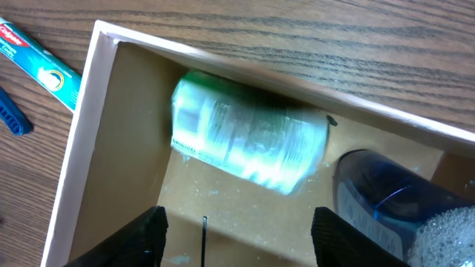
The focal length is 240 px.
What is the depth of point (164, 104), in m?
0.142
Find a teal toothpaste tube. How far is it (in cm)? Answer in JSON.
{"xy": [45, 67], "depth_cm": 17.4}
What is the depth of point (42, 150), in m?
0.203
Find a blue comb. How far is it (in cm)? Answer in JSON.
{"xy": [12, 116], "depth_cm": 19.3}
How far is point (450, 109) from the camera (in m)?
0.158
